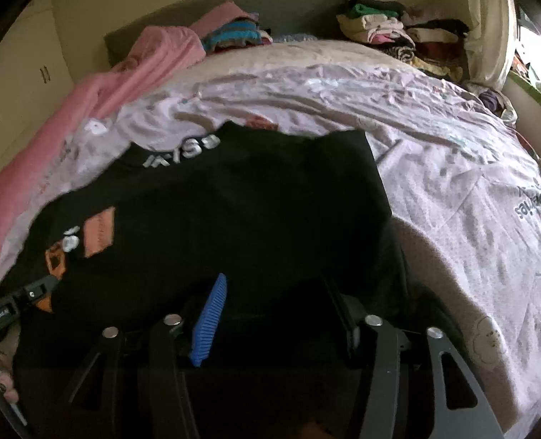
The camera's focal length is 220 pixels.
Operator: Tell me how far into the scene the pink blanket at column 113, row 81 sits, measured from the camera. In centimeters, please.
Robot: 63.0 centimeters
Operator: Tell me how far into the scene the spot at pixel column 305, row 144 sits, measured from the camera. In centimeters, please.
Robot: 19.0 centimeters
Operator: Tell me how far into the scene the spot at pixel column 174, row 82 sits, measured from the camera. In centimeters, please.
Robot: 68.5 centimeters
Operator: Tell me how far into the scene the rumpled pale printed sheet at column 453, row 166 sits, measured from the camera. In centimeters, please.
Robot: 17.6 centimeters
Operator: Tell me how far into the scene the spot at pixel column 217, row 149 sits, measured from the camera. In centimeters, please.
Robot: 21.0 centimeters
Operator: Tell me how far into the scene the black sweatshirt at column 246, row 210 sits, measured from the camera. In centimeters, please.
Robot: 15.6 centimeters
